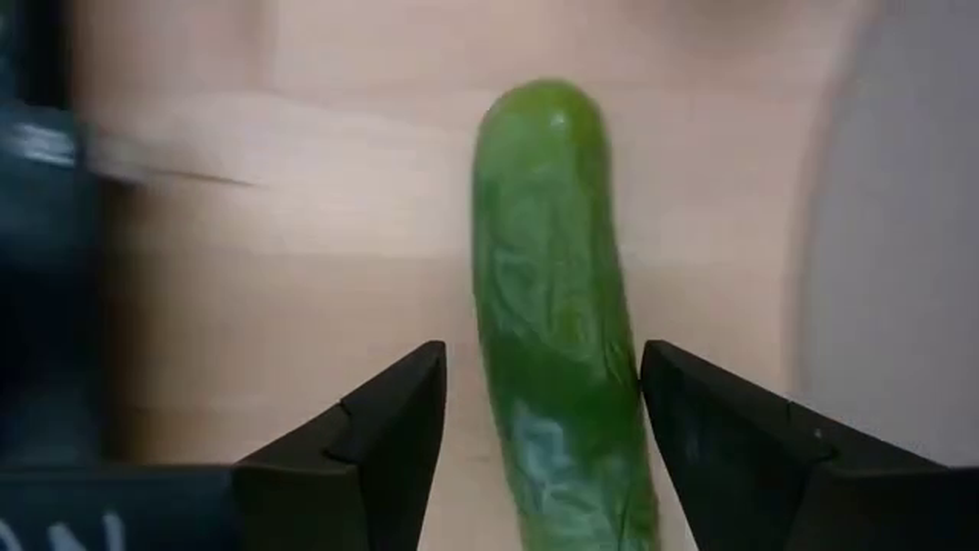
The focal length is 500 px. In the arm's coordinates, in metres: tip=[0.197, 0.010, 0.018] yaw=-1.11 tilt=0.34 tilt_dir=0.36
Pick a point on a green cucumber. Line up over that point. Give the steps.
Green cucumber: at (552, 306)
Spot straight below the gripper: (539, 366)
Gap right in the picture ≈ 0.003 m
Gap up in the picture ≈ 0.013 m
Picture right, in the arm's axes = (cos(yaw), sin(yaw)) = (cos(-1.11), sin(-1.11)) = (0.445, -0.896)
Picture up, in the arm's axes = (-sin(yaw), cos(yaw)) = (0.896, 0.445)
Move = gap right · picture right + gap up · picture up = 0.003 · (0.445, -0.896) + 0.013 · (0.896, 0.445) = (0.013, 0.003) m
Goal = tip + move = (0.197, 0.010) + (0.013, 0.003) = (0.210, 0.013) m
Length of the move = √(0.013² + 0.003²) = 0.013 m
Lined up before moving (within 0.02 m)? 0.013 < 0.02, so yes
